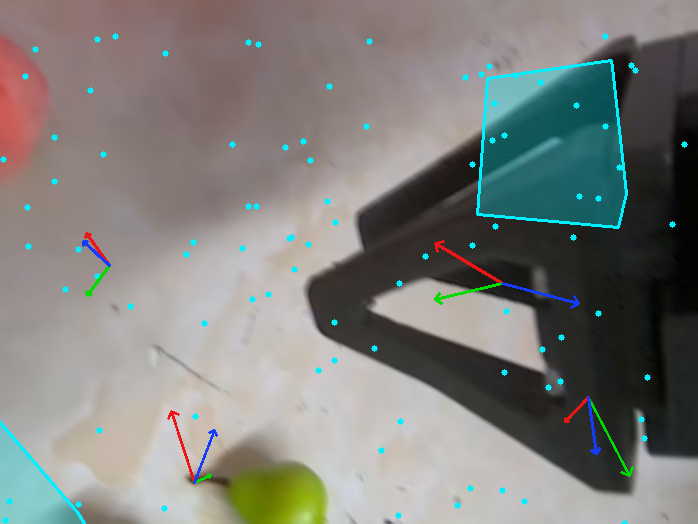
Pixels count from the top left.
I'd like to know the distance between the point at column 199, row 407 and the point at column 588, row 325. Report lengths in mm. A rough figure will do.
About 157 millimeters, straight-line.

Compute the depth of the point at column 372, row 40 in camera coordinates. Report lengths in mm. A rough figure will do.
Estimated at 356 millimeters.

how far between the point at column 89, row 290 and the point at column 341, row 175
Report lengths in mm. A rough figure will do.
Around 131 millimeters, point to point.

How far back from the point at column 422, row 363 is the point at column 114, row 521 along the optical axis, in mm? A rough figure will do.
I'd say 52 millimeters.

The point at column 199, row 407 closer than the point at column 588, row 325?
no

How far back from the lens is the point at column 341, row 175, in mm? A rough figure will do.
Somewhere near 321 millimeters.

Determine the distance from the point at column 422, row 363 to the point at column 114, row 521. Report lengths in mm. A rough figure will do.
roughly 125 millimeters

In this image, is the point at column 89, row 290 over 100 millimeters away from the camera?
yes

